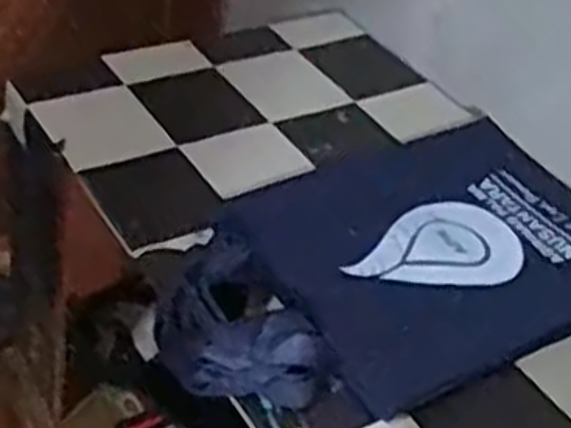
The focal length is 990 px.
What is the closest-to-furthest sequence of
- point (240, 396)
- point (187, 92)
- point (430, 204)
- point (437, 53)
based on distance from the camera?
point (240, 396) < point (430, 204) < point (187, 92) < point (437, 53)

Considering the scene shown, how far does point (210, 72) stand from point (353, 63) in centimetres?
23.3

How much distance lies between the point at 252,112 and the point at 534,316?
45.0 centimetres

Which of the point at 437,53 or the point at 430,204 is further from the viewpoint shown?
the point at 437,53

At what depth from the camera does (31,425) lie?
1.563 metres

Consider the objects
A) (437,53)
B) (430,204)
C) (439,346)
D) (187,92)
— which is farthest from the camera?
(437,53)

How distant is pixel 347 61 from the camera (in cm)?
140.1

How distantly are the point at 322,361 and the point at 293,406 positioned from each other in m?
0.047

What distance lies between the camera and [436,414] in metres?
0.887

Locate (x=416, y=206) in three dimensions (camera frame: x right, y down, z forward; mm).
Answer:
(145, -9, 1107)

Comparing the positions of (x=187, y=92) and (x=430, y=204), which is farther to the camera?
(x=187, y=92)

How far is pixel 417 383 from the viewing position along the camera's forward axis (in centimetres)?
90.3

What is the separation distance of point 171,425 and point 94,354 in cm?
25.3

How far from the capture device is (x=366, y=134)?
1.238m

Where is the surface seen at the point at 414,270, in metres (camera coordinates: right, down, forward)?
(0.132, 0.057, 1.021)

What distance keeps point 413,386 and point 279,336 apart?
141mm

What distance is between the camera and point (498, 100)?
139.7cm

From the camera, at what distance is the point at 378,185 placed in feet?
3.711

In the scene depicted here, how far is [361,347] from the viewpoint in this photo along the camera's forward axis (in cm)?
91.1

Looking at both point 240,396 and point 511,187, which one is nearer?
point 240,396

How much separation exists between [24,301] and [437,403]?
2.583ft

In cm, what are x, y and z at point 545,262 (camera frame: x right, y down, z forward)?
(27.8, 5.1, 107.3)

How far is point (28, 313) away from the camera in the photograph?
1488 millimetres
